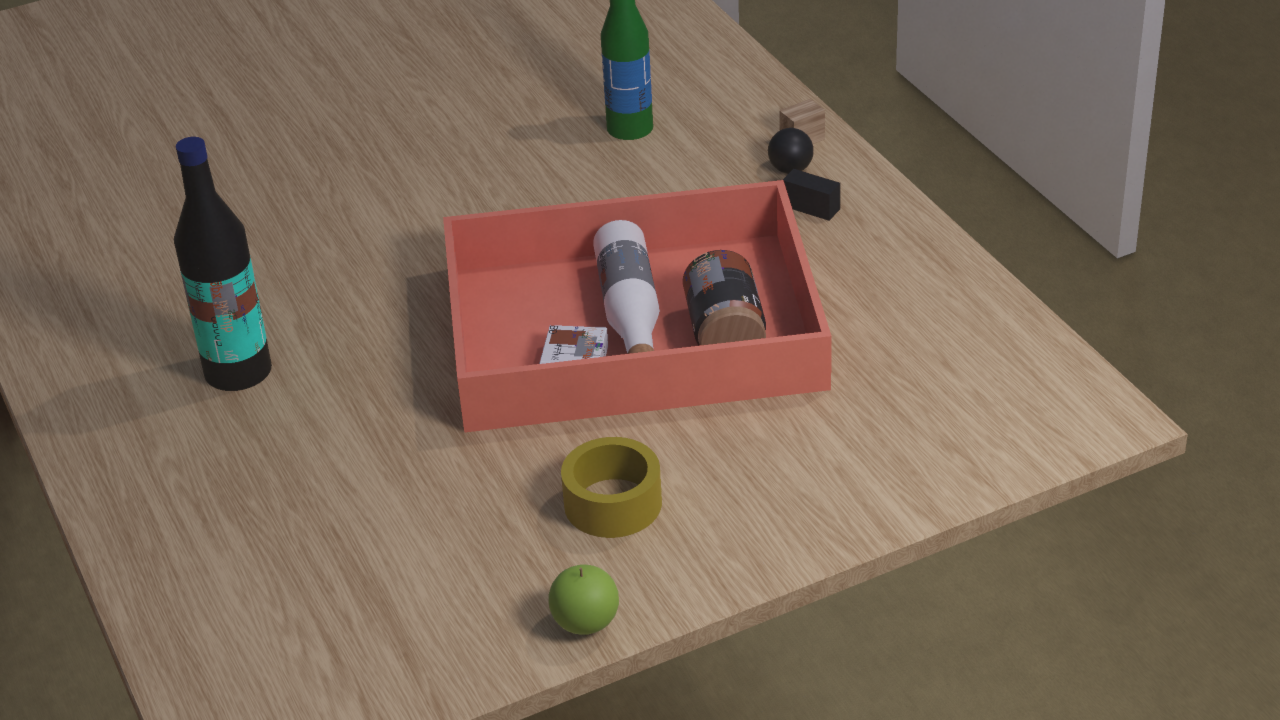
Let me check the distance from the bottle at (x=218, y=279) to pixel (x=430, y=702). In meters, please. Use a full sentence.
Answer:
As the crow flies, the bottle at (x=218, y=279) to pixel (x=430, y=702) is 0.55 meters.
What's the distance from my viewpoint to the ball at (x=790, y=150) in meters? Use a full sentence.
Answer:
The ball at (x=790, y=150) lies at roughly 2.64 meters from the camera.
What is the direct line distance between the ball at (x=790, y=150) and the block at (x=813, y=194) in meters? Use a full sentence.
Answer:
The segment joining the ball at (x=790, y=150) and the block at (x=813, y=194) has a length of 0.08 meters.
How far off is the bottle at (x=218, y=279) from whoever took this picture in meters? Use a full sentence.
Answer:
From where the picture was taken, the bottle at (x=218, y=279) is about 2.31 meters away.
